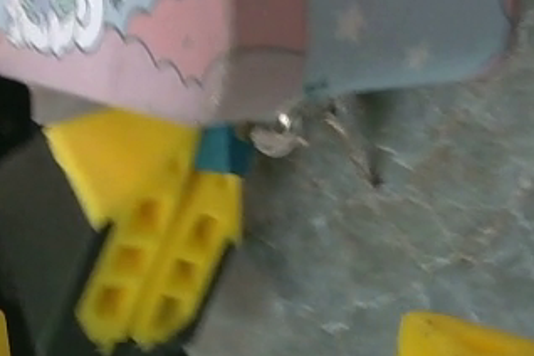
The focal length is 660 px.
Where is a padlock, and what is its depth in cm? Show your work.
Position in the image: (225, 148)
Endpoints: (198, 146), (251, 153)
Apparent span = √((251 - 198)² + (153 - 146)²) = 53 px
Actual span ≈ 1.4 cm
Distance from the camera = focal length × actual span / apparent span = 660 × 1.4 / 53 = 17.4 cm
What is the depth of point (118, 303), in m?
0.166
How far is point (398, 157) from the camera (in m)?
0.168
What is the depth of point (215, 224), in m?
0.181
